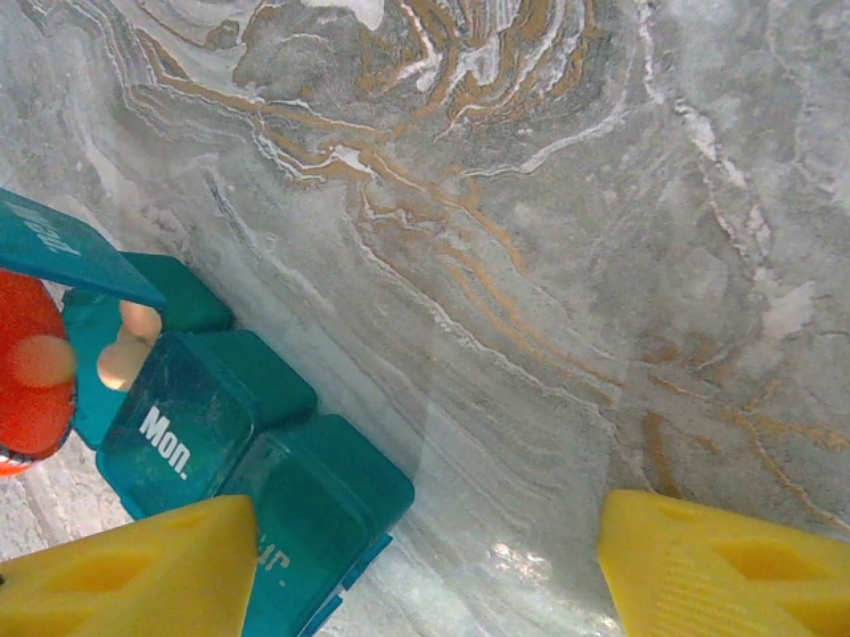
Distance from the fingertips to the pill box seen at <226, 425>: 0.04m.
To bring the tool in line with the bottle seen at <29, 384>, nudge it left.
Viewed through the wrist-mounted camera, the bottle seen at <29, 384> is displaced vertically from the gripper's boresight by 0.03m up.
The bottle seen at <29, 384> has a depth from the camera of 0.08m.
